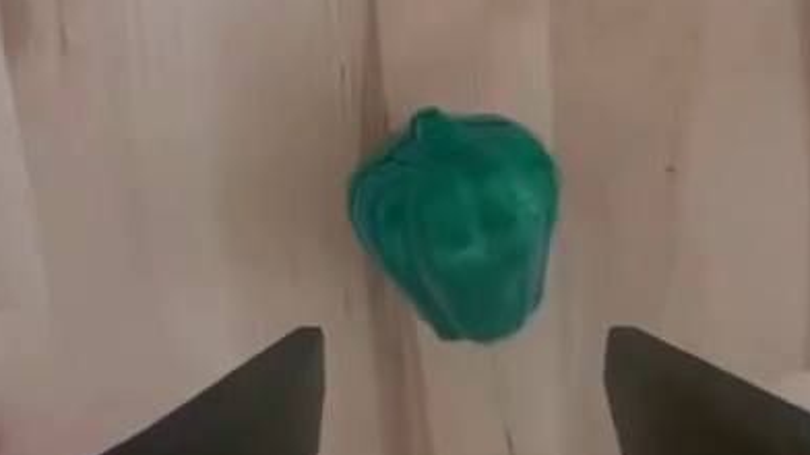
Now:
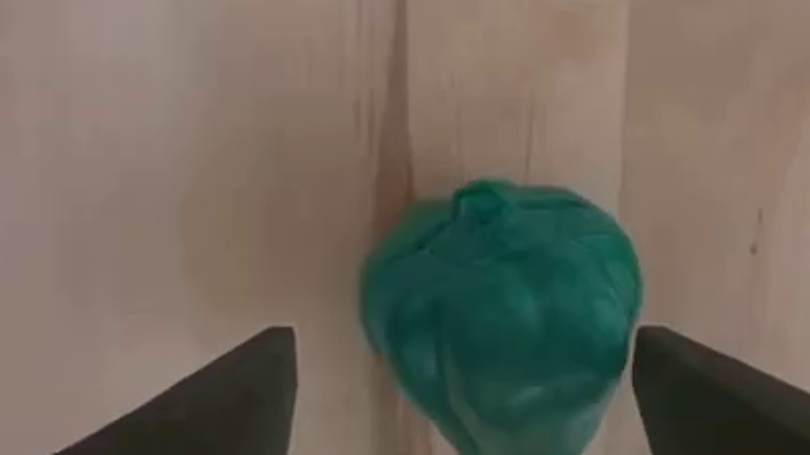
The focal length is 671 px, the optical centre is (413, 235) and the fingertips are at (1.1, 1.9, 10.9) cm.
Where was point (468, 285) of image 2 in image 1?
[422, 182]
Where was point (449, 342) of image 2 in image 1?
[411, 227]
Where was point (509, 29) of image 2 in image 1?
[455, 0]
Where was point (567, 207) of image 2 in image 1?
[496, 126]
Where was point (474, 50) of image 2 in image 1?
[429, 17]
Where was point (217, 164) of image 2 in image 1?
[240, 121]
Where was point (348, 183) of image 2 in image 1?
[338, 128]
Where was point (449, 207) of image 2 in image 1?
[408, 129]
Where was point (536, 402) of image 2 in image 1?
[477, 265]
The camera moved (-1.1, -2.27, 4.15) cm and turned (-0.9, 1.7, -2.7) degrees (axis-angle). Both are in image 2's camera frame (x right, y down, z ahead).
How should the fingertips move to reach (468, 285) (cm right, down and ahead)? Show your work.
Same point in image 1: (422, 182)
Lens distortion: small
Without the rotation = (422, 182) rotated by (0.9, -1.7, 2.7) degrees = (405, 171)
Shift in y = 171 - 285 = -114 px
Pixels from centre = 171 - 235 = -64 px
Depth = (focal length · move down - pixels from centre · move ahead) / shift = (671 · (-2.27) - (-64) · 4.15) / (-114) = (-1523.17 - (-265.6)) / (-114) = -1257.57 / (-114) = 11.0 cm
Right of the camera = (x - centre x) · depth / focal length = (468 - 413) · 11.0 / 671 = 0.9 cm
Down from the camera = (y - centre y) · depth / focal length = (285 - 235) · 11.0 / 671 = 0.8 cm
Offset = (right, down, depth) - fingertips = (0.9, 0.8, 11.0) - (1.1, 1.9, 10.9) = (-0.2, -1.1, 0.1) cm
Between the fingers? yes
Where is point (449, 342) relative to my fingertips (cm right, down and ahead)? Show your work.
Same point in image 1: (411, 227)
Lens distortion: small
Without the rotation = (411, 227) rotated by (0.9, -1.7, 2.7) degrees = (392, 216)
Shift in y = 216 - 342 = -126 px
Pixels from centre = 216 - 235 = -19 px
Depth = (focal length · move down - pixels from centre · move ahead) / shift = (671 · (-2.27) - (-19) · 4.15) / (-126) = (-1523.17 - (-78.85)) / (-126) = -1444.32 / (-126) = 11.5 cm
Right of the camera = (x - centre x) · depth / focal length = (449 - 413) · 11.5 / 671 = 0.6 cm
Down from the camera = (y - centre y) · depth / focal length = (342 - 235) · 11.5 / 671 = 1.8 cm
Offset = (right, down, depth) - fingertips = (0.6, 1.8, 11.5) - (1.1, 1.9, 10.9) = (-0.5, -0.1, 0.6) cm
Between the fingers? yes
